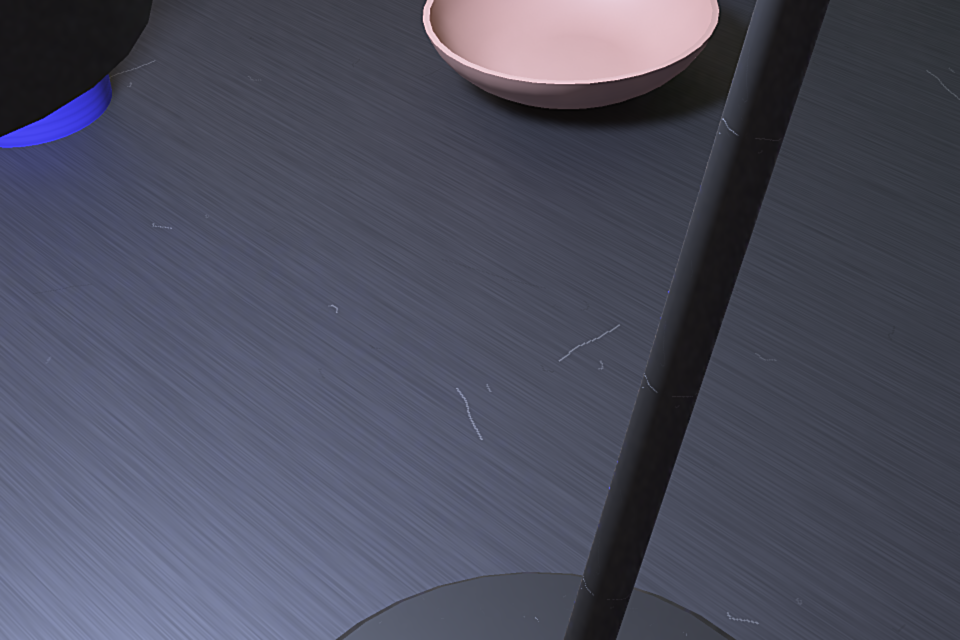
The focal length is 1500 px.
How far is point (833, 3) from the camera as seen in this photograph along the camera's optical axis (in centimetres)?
75.6

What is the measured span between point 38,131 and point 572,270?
260 mm

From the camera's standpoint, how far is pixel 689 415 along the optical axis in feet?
1.021

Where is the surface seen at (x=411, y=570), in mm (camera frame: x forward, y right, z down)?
(475, -22, 79)

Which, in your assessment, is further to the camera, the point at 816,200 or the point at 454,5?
the point at 454,5

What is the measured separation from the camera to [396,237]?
616mm

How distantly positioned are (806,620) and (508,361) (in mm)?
152

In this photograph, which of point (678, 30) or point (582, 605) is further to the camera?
point (678, 30)

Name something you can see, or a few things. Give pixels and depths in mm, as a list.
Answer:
- bowl (569, 46): 725 mm

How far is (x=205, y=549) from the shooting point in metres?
0.486

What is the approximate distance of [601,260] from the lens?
0.597 metres

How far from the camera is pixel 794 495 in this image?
1.619 ft

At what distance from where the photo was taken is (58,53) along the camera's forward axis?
20.6 cm

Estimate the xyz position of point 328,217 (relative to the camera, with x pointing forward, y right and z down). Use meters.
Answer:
(0.629, -0.063, -0.043)

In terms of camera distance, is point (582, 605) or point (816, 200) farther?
point (816, 200)

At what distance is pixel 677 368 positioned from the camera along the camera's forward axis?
0.300 meters

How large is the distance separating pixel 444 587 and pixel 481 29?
0.359 m

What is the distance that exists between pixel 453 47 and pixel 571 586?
33.6cm
